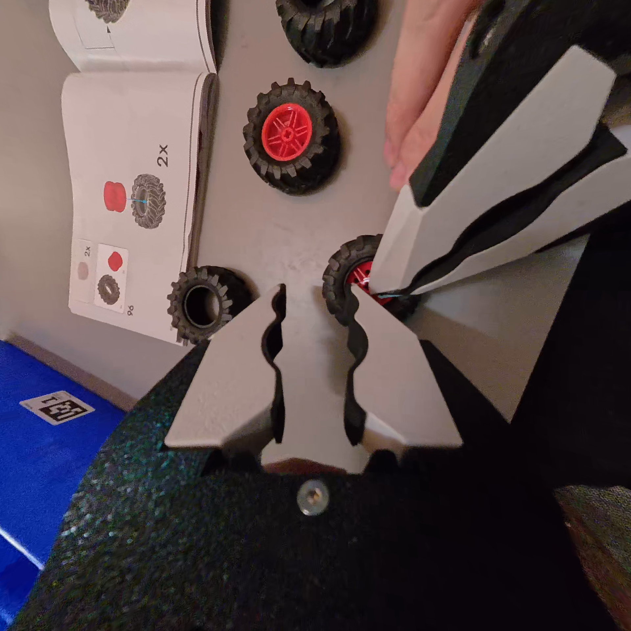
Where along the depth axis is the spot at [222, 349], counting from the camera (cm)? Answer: 9.1 cm
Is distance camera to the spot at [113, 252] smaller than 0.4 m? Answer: Yep
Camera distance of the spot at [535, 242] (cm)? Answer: 9.8 cm
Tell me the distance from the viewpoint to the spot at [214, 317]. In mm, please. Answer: 203 mm
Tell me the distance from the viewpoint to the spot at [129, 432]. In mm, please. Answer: 65 mm
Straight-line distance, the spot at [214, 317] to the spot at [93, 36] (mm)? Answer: 217 mm
